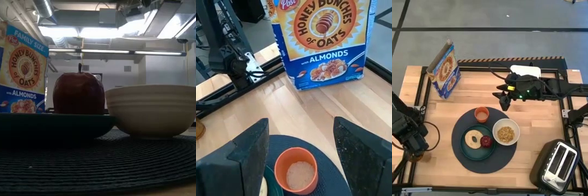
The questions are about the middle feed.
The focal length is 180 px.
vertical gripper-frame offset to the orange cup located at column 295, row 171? 24.3 cm down
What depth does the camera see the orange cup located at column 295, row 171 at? 39.9 cm
